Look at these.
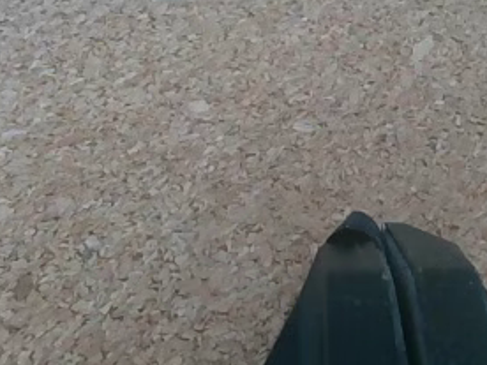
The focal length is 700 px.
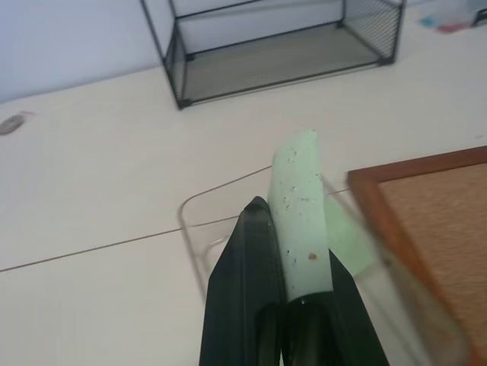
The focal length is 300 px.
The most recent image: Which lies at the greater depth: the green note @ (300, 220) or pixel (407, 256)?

Measured from the camera, the farther of the green note @ (300, 220) and pixel (407, 256) is pixel (407, 256).

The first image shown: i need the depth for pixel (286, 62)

The distance between the lens and pixel (286, 62) is 13.5 cm.

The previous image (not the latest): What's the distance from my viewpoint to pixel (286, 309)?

Pixel (286, 309) lies at roughly 10.0 cm from the camera.

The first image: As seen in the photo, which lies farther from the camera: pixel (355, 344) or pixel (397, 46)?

Seen from the camera, of pixel (355, 344) and pixel (397, 46) the further one is pixel (397, 46).

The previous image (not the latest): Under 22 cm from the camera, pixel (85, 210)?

Yes.

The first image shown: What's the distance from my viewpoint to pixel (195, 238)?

The distance between the lens and pixel (195, 238) is 10.9 cm.

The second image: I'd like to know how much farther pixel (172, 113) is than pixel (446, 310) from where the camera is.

Pixel (172, 113) is more remote from the camera than pixel (446, 310) by 23.3 cm.

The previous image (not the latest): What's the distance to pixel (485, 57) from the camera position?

The photo places pixel (485, 57) at a depth of 13.5 cm.

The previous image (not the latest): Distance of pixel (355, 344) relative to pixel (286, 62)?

The Euclidean distance from pixel (286, 62) to pixel (355, 344) measures 7.6 cm.

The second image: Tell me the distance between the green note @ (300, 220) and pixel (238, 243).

Straight-line distance, the green note @ (300, 220) to pixel (238, 243): 1.6 cm.

